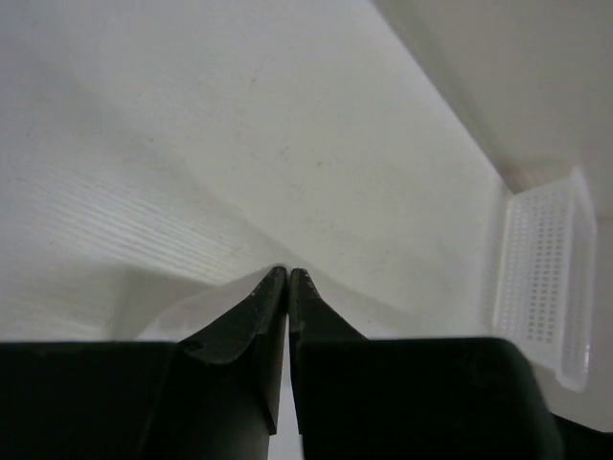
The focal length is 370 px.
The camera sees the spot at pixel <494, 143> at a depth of 61.0 cm.
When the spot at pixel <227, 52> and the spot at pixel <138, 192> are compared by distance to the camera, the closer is the spot at pixel <138, 192>.
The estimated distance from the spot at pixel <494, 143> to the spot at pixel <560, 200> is 14.2 cm.
